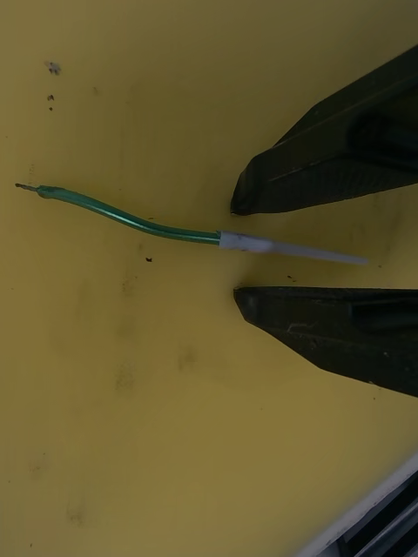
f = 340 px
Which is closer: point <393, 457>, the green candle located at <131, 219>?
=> the green candle located at <131, 219>
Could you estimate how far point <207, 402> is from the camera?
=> 10.3 cm
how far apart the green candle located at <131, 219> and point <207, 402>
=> 5.8 cm
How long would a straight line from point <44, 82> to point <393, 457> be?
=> 15.8 cm
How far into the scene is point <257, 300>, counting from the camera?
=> 8.5 cm
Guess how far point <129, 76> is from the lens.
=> 9.2 cm
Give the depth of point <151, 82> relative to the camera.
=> 9.3 cm
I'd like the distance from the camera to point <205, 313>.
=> 10.0 cm
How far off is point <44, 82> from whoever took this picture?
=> 9.0 cm
